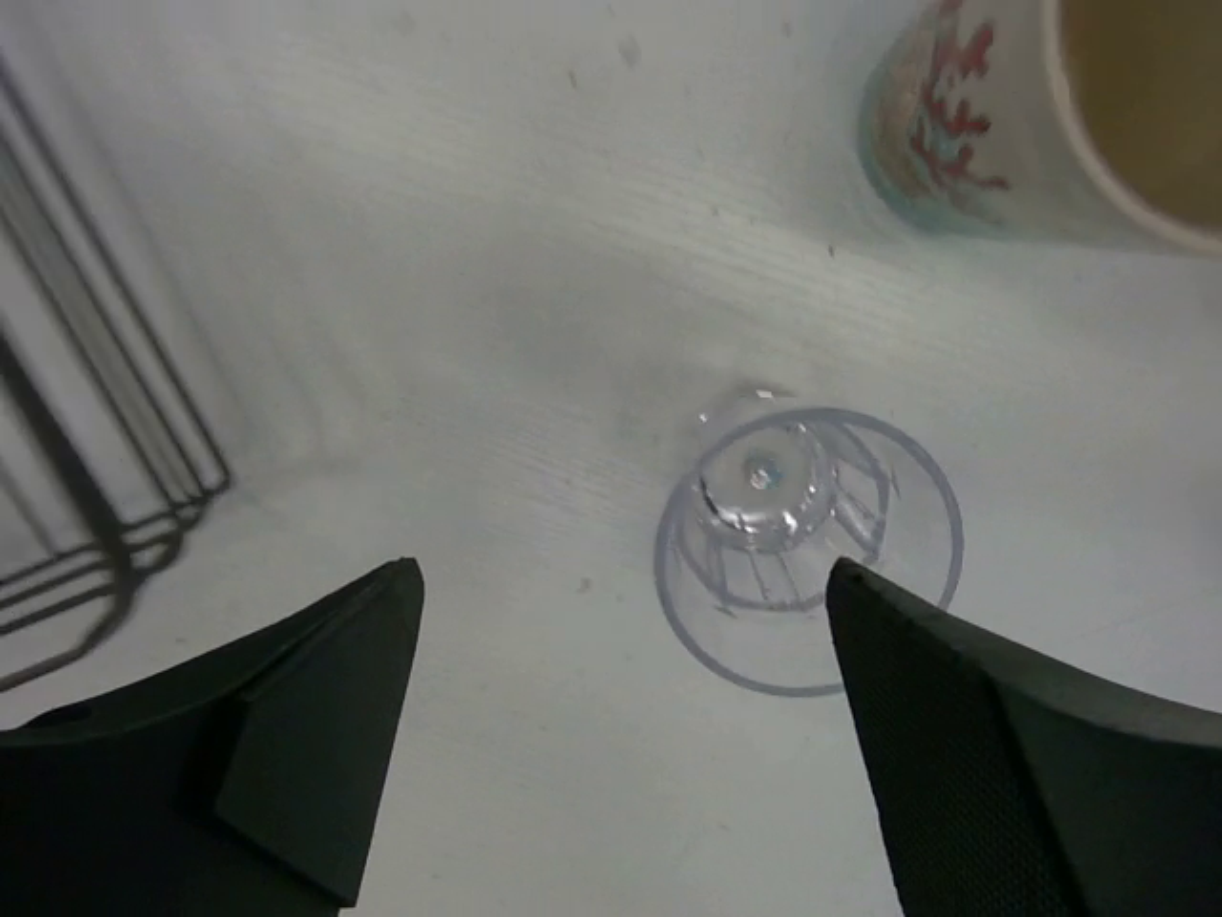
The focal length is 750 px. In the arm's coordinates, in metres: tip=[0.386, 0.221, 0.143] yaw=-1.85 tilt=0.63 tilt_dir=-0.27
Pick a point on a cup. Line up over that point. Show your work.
Cup: at (1037, 119)
Spot straight below the gripper: (626, 428)
Offset right in the picture ≈ 0.080 m
Offset up in the picture ≈ 0.084 m
Picture right, in the arm's axes = (cos(yaw), sin(yaw)) = (cos(-1.85), sin(-1.85)) = (-0.276, -0.961)
Picture up, in the arm's axes = (-sin(yaw), cos(yaw)) = (0.961, -0.276)
Move = offset right · picture right + offset up · picture up = 0.080 · (-0.276, -0.961) + 0.084 · (0.961, -0.276) = (0.059, -0.100) m
New position = tip + move = (0.386, 0.221) + (0.059, -0.100) = (0.445, 0.121) m
Length of the move = √(0.059² + (-0.100)²) = 0.116 m
Lined up already (within 0.02 m)? 0.116 ≥ 0.02, so no
